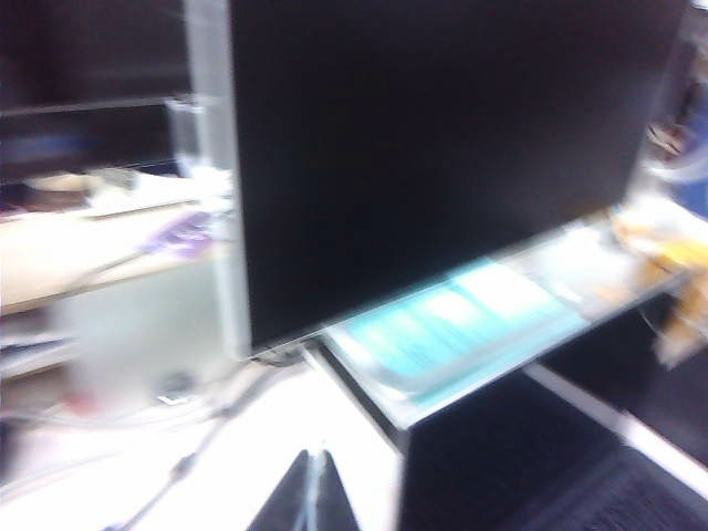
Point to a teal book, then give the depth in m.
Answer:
(454,325), 0.538 m

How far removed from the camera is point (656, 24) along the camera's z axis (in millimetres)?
537

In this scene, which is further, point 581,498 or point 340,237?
point 581,498

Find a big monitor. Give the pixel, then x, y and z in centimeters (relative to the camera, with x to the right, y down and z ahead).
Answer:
(443, 166), at (6.7, -8.4, 42.1)

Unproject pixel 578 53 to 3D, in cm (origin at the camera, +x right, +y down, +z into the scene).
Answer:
(20.1, -20.0, 47.4)

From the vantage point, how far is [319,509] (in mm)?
81

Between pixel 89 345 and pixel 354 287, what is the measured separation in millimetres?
266

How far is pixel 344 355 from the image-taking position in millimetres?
488

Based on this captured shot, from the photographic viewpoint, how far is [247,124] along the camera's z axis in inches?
11.84

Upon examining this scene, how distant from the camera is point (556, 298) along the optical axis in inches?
23.29

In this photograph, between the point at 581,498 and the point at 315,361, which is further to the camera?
the point at 315,361

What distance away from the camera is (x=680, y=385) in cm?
61.2

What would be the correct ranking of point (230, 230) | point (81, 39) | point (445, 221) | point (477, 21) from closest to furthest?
point (230, 230), point (477, 21), point (445, 221), point (81, 39)

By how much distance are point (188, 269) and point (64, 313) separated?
11.1 cm

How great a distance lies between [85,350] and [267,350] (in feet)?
0.700

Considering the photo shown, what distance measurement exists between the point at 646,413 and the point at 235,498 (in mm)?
455

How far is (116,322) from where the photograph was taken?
480 mm

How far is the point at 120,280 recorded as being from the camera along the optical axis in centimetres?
47.0

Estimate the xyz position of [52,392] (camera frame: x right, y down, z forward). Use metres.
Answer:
(-0.336, 0.135, 0.545)
